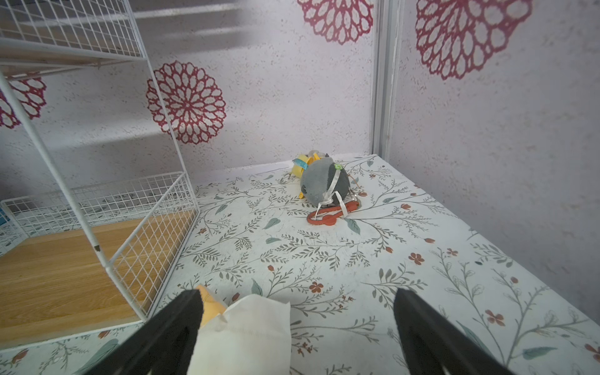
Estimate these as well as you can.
the depth at the point at x=251, y=325, in cm? Digits only. Answer: 14.2
Let me check the distance from the point at x=243, y=304 to the point at x=497, y=287. In cm, please. Digits only. Answer: 25.3
For this image, determine the depth of the point at x=243, y=304. In cm, please. Digits only. Answer: 15.6
Depth to the point at x=348, y=55, please. In cm, please. Digits only. Answer: 48.6
I need to know: is the point at x=267, y=19 nearer the camera than the point at x=497, y=287 is? Answer yes or no. Answer: No
